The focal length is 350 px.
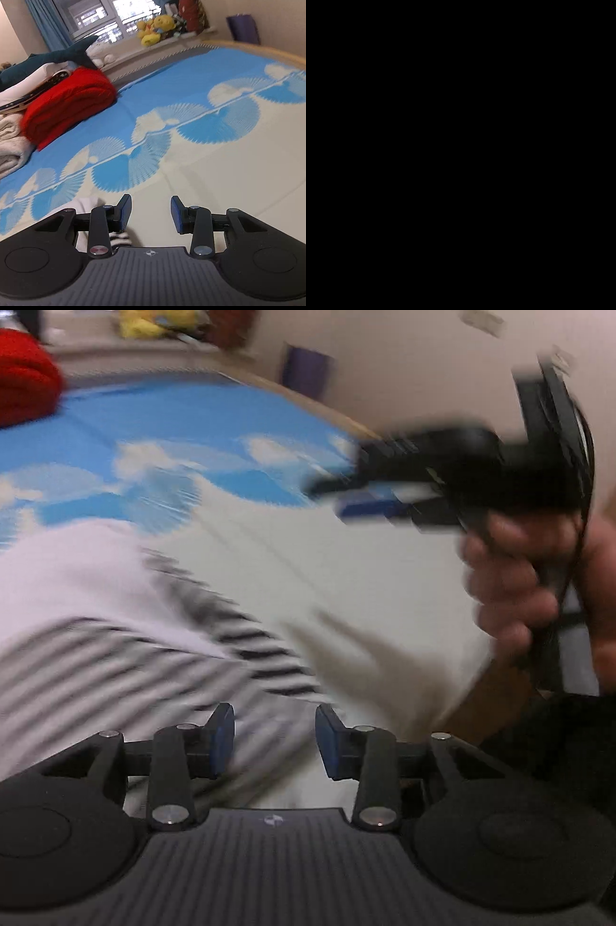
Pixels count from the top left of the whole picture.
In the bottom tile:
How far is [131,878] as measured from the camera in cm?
3.8

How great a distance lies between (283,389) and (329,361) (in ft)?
1.08

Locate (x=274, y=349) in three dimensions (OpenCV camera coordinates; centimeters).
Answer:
(-12.0, -120.0, 122.8)

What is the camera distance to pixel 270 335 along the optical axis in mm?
1194

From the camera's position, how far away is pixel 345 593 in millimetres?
433

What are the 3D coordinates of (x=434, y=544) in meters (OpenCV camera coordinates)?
(0.245, -0.140, 0.637)

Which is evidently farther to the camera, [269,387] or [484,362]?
[269,387]

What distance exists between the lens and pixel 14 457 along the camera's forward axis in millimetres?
431

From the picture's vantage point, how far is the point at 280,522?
49.8 centimetres

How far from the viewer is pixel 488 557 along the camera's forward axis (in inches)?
7.01

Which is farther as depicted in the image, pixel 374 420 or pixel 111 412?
pixel 374 420

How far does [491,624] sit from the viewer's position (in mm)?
185

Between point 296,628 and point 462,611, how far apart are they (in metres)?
0.29

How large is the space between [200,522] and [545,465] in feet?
1.31

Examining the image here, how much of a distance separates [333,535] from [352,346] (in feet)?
3.90

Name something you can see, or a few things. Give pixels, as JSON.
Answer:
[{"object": "striped garment", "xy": [134, 661]}]

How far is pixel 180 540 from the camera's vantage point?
40.0 centimetres

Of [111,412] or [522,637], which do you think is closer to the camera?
[522,637]
